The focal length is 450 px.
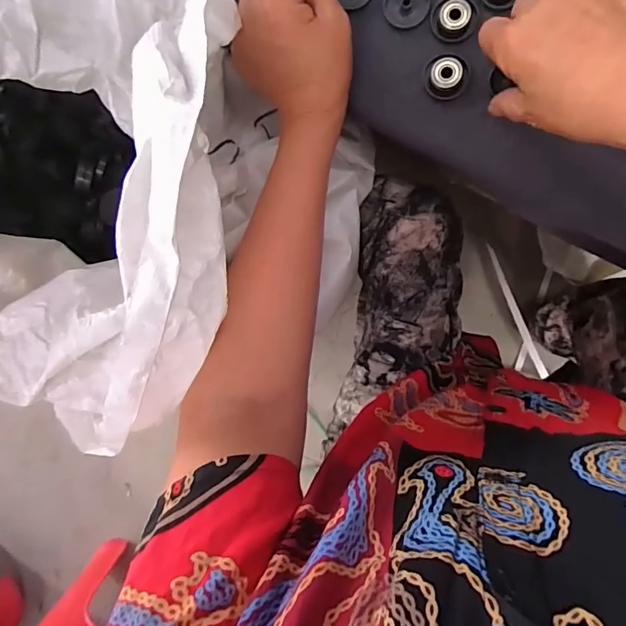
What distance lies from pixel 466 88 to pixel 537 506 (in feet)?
0.915

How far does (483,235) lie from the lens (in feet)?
2.484

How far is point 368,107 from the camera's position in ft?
1.088

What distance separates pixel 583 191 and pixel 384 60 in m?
0.179

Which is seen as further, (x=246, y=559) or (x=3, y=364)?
(x=3, y=364)

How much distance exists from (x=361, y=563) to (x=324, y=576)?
0.027 metres

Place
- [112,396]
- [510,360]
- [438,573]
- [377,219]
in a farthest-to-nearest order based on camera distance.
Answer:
[510,360]
[377,219]
[112,396]
[438,573]

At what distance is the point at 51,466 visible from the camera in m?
0.899

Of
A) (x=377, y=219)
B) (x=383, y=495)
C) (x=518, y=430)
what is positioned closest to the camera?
(x=383, y=495)

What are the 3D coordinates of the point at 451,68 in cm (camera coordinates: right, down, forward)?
(10.1, -17.8, 30.8)

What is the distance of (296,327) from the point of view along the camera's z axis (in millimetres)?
313

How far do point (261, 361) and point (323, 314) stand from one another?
11.0 cm

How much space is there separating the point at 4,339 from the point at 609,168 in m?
0.436

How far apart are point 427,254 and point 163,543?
0.911 feet

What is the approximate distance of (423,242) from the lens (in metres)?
0.373

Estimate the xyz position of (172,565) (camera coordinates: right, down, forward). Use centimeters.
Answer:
(-6.6, 11.8, 22.4)

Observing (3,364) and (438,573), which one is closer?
(438,573)

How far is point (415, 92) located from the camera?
12.65 inches

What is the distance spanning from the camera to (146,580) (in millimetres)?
225

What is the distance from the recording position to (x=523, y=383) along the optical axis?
44.3 centimetres

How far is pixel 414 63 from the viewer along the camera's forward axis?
31.9cm

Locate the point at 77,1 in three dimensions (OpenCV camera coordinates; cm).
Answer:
(-15.2, -20.1, 27.3)

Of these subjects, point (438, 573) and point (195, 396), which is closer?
point (438, 573)
